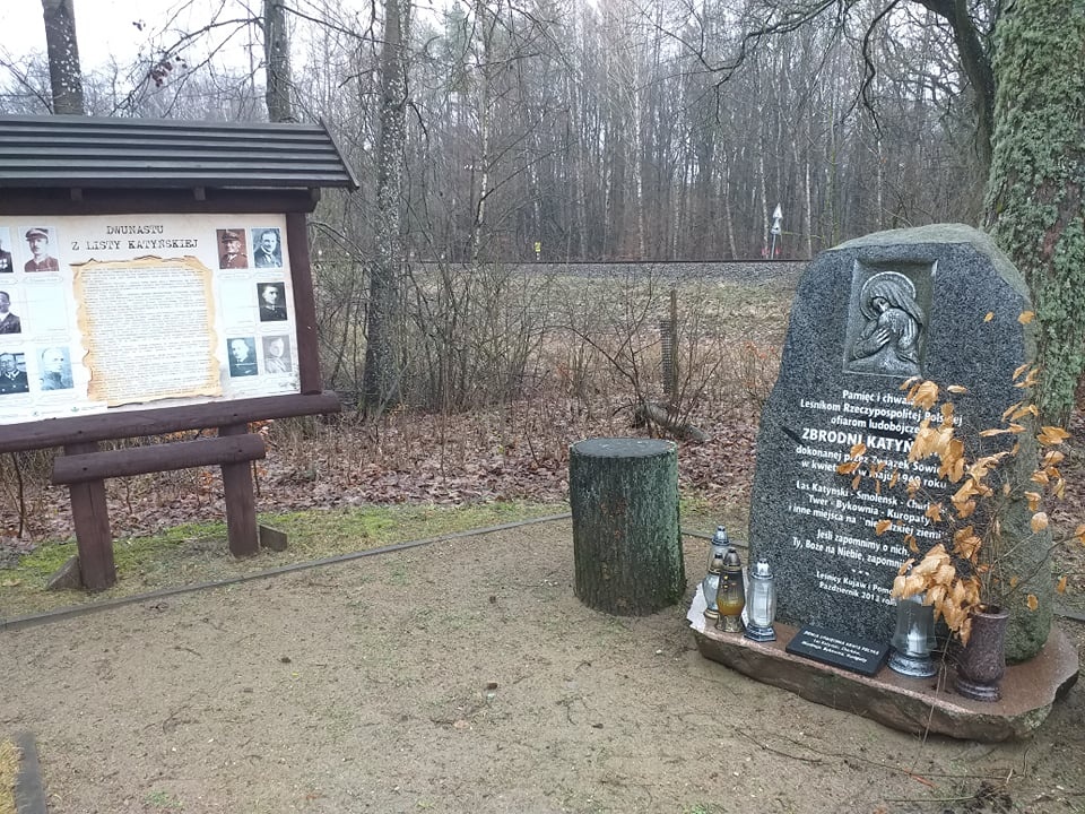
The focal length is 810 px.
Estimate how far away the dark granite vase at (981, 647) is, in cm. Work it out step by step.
Opposite edges: (990, 605), (975, 700)
Real size ≈ 35.4 cm
Apparent size = √((990 - 975)² + (700 - 605)²) = 96 px
Distance = focal length × real size / apparent size = 810 × 35.4 / 96 = 298.7 cm
